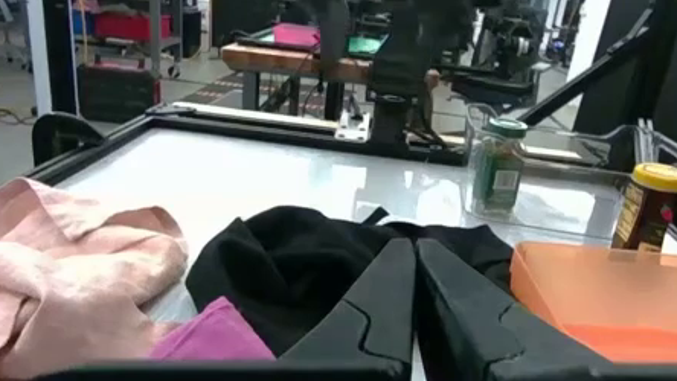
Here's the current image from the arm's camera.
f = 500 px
<question>Could you check if the point at (263, 272) is closer to the camera than 16 cm?</question>
<answer>No.</answer>
<question>Estimate how far from the lens the point at (131, 0) is. Use centimetres.</question>
<answer>Roughly 352.1 cm.</answer>
<question>how far away is the point at (162, 217) from the point at (263, 272)
Use centimetres.</question>
<answer>Roughly 16.8 cm.</answer>
<question>how about the point at (162, 217), is it farther than 29 cm from the camera</question>
<answer>Yes.</answer>
<question>Less than 20 cm from the camera: is that where the point at (282, 285) is?</question>
<answer>No.</answer>
<question>Work out how far the point at (493, 208) is from the camera's viewpoint. Use centimetres.</question>
<answer>Roughly 57.4 cm.</answer>
<question>Does the camera see the point at (89, 17) at a greater distance than the point at (449, 322)?</question>
<answer>Yes.</answer>
